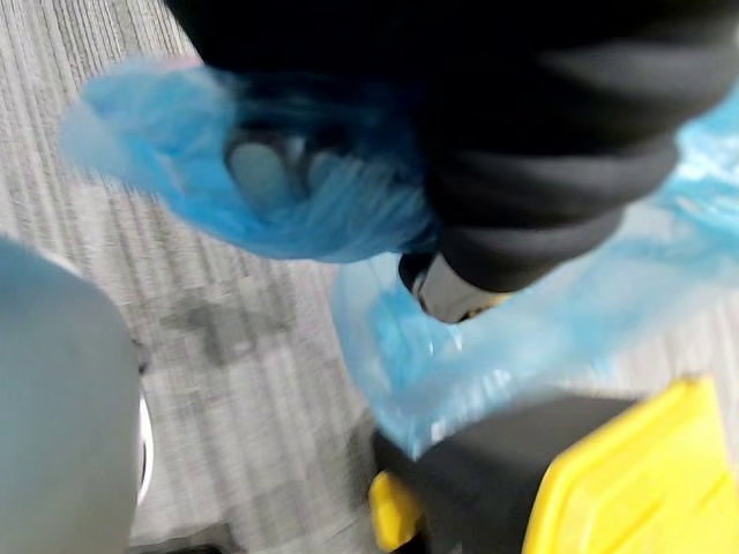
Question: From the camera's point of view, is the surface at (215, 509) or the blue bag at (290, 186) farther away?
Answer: surface at (215, 509)

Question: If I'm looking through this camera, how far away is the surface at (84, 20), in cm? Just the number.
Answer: 48.2

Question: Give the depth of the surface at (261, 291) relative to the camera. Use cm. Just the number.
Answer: 55.0

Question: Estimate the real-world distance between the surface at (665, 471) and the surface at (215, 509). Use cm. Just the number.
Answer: 52.5

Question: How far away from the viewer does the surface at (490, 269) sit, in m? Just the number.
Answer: 0.067

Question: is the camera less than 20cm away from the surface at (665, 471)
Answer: Nope

